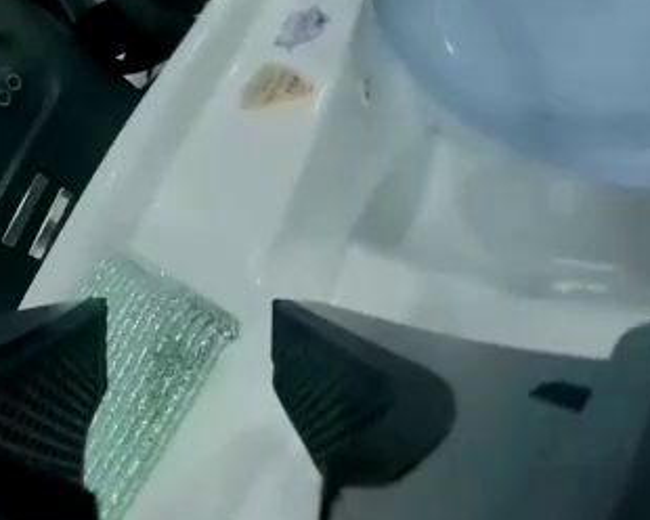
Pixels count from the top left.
- camera to point column 250, row 11 distance pls
Report lengths in inches.
= 7.2
- What depth does the camera see point column 99, row 78 at? Report lengths in inches.
= 12.3
- How far does the camera sit from point column 284, row 47? Report lengths in inches.
= 6.9
